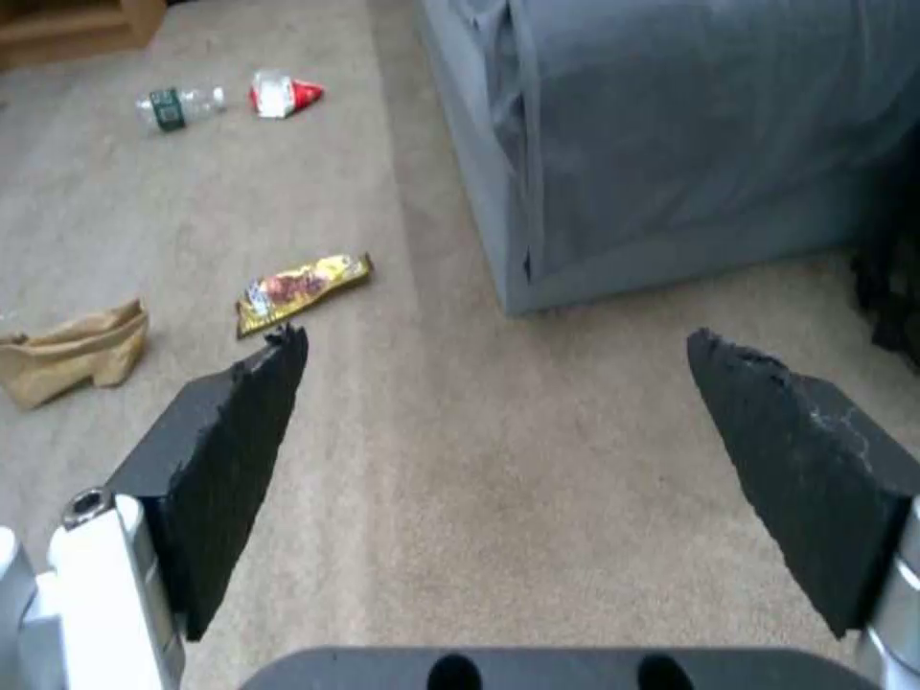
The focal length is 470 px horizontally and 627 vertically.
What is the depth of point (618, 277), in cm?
62.8
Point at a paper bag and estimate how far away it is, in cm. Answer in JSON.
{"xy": [72, 350], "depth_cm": 60.5}
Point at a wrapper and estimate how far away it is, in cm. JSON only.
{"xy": [302, 287], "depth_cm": 69.0}
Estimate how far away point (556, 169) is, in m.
0.43
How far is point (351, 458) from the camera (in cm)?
53.5
